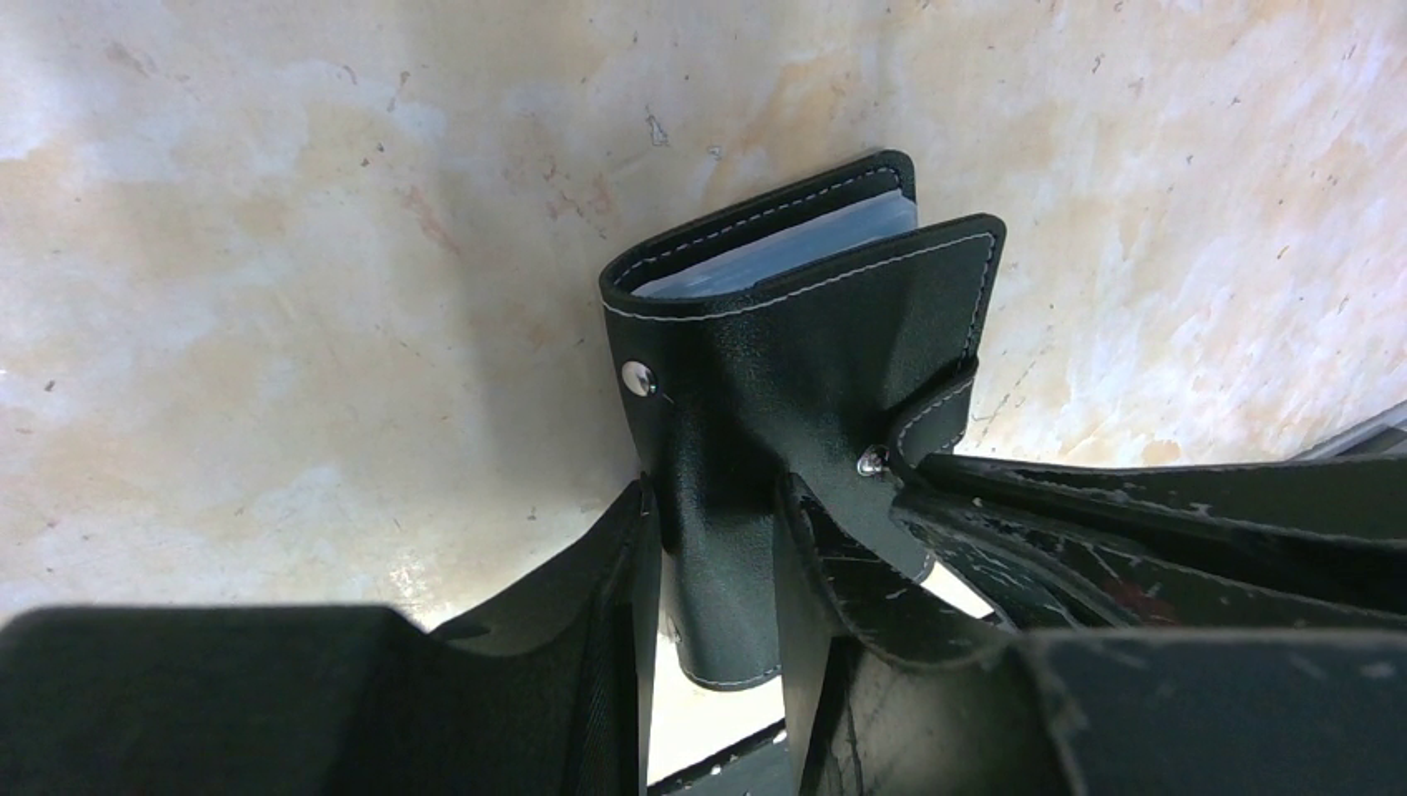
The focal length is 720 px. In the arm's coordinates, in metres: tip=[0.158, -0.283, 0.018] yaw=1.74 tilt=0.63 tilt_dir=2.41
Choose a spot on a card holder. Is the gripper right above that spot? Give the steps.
Card holder: pixel (798, 364)
Spot straight below the gripper: (715, 491)
Error right in the image ≈ 0.011 m
Error up in the image ≈ 0.031 m
Image right, in the arm's axes = (cos(yaw), sin(yaw)) = (cos(1.74), sin(1.74)) = (-0.168, 0.986)
Image up, in the arm's axes = (-sin(yaw), cos(yaw)) = (-0.986, -0.168)
Move = error right × image right + error up × image up = 0.011 × (-0.168, 0.986) + 0.031 × (-0.986, -0.168) = (-0.032, 0.006) m
New position = tip + move = (0.158, -0.283) + (-0.032, 0.006) = (0.126, -0.277) m
Length of the move = √((-0.032)² + 0.006²) = 0.033 m
Lined up (within 0.02 m)? 0.033 ≥ 0.02, so no
